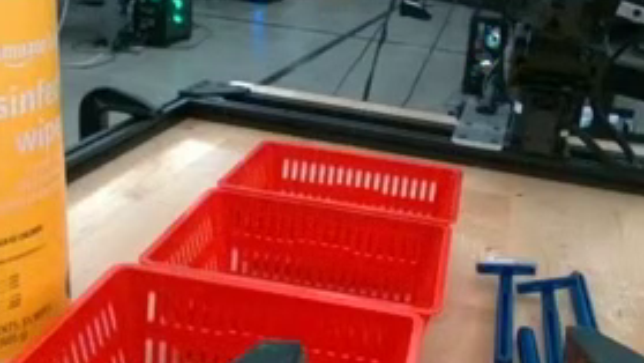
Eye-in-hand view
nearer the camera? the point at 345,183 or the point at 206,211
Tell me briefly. I'd say the point at 206,211.
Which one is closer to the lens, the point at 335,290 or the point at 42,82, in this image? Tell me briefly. The point at 42,82 is nearer the lens.
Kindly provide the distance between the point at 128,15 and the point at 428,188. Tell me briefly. Just about 386.6 cm.
